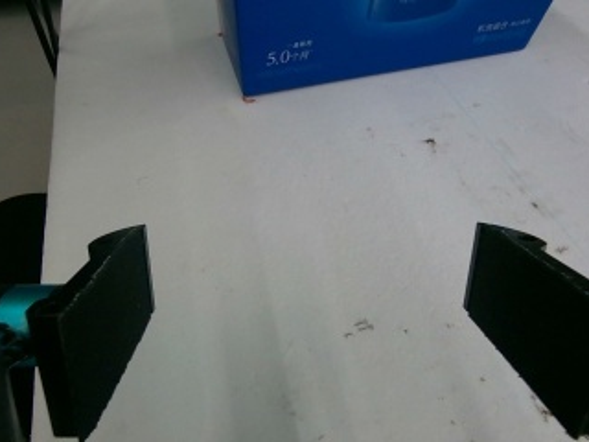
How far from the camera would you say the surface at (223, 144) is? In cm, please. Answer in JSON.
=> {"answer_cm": 27.5}
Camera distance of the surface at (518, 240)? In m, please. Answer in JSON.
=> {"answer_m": 0.091}
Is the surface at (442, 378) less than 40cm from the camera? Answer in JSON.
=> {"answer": true}
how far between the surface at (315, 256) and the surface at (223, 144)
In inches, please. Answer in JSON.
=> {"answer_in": 4.2}
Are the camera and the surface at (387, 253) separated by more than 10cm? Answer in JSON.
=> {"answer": true}
